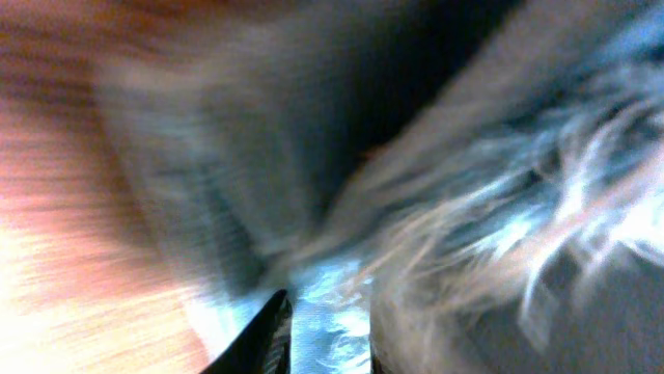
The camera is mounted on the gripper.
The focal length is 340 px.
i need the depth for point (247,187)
3 inches
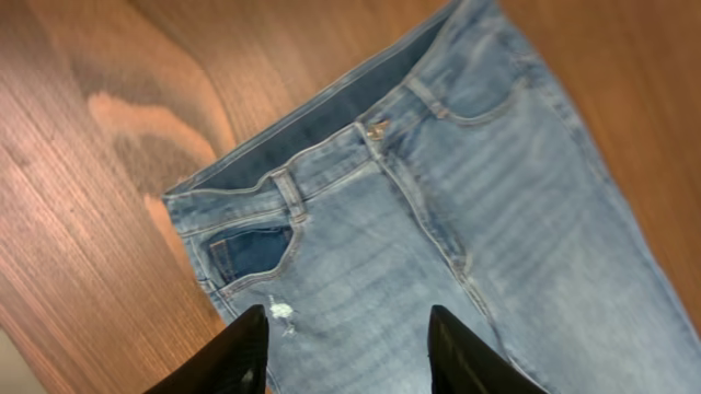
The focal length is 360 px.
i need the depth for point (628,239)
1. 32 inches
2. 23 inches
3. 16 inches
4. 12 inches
3
